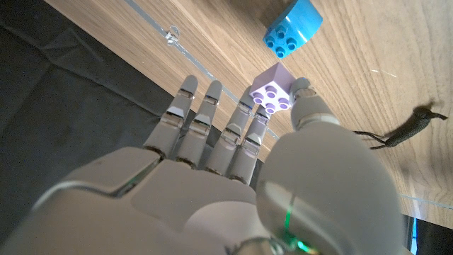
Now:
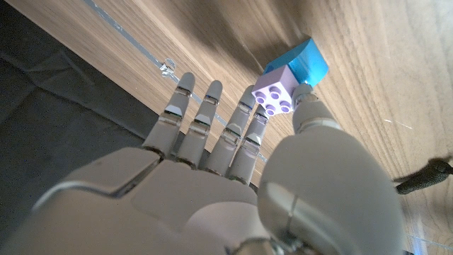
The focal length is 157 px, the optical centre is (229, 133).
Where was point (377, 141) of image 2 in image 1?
[367, 94]
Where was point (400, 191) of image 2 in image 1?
[389, 144]
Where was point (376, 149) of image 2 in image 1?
[366, 103]
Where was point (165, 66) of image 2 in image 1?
[170, 35]
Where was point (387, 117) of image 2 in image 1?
[374, 67]
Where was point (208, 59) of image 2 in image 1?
[210, 22]
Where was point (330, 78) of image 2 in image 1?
[321, 30]
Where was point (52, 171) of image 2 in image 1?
[74, 142]
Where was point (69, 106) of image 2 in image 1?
[82, 82]
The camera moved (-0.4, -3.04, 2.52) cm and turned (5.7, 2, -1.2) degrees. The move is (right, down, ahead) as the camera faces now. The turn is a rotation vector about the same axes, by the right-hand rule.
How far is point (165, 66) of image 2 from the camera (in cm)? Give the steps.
Same point in image 1: (170, 35)
Lens distortion: small, but non-square pixels can throw off triangulation
Depth by eye ≈ 24.9 cm
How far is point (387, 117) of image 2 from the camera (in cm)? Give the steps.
Same point in image 1: (374, 67)
Lens distortion: small, but non-square pixels can throw off triangulation
Depth by eye ≈ 15.4 cm
